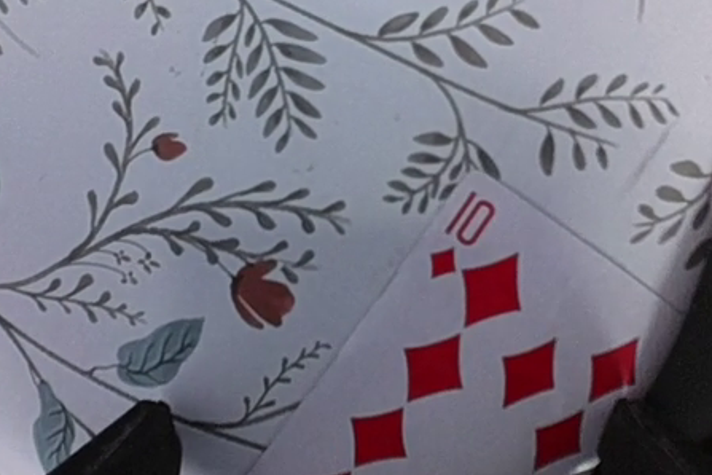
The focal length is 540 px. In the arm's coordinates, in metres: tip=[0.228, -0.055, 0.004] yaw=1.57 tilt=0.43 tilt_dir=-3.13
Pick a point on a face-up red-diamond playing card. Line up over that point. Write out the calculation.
Face-up red-diamond playing card: at (448, 431)
Where the gripper would land: (391, 433)
Error right in the image ≈ 0.011 m
Error up in the image ≈ 0.000 m
Image right, in the arm's axes = (cos(yaw), sin(yaw)) = (cos(1.57), sin(1.57)) = (0.001, 1.000)
Image up, in the arm's axes = (-sin(yaw), cos(yaw)) = (-1.000, 0.001)
Move = error right · image right + error up · image up = 0.011 · (0.001, 1.000) + 0.000 · (-1.000, 0.001) = (0.000, 0.011) m
New position = tip + move = (0.228, -0.055) + (0.000, 0.011) = (0.228, -0.044) m
Distance to move = √(0.000² + 0.011²) = 0.011 m
Lined up before moving (within 0.02 m)? 0.011 < 0.02, so yes
